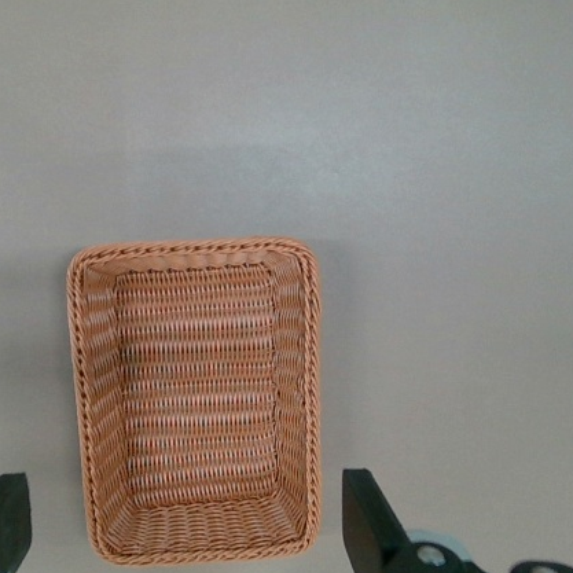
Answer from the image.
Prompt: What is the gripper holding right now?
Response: The gripper doesn't appear to be holding anything.

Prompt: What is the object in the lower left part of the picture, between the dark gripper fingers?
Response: A rectangular woven basket

Prompt: How far past the fingertips, in the pointing direction, is the basket seen at (x=198, y=395)? Round it. Tell me briefly.
Response: Something like 0.41 m.

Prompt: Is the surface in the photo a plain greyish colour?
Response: Yes, the surface is a plain grey.

